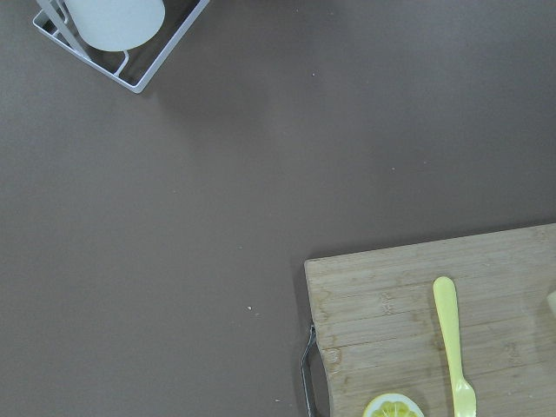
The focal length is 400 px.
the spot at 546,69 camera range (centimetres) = 46.4
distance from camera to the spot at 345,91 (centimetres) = 44.2
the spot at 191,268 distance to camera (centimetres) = 39.8
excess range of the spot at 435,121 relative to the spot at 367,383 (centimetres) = 7.2
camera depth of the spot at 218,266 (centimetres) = 40.1
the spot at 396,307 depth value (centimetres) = 38.7
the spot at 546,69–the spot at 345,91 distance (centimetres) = 23.9
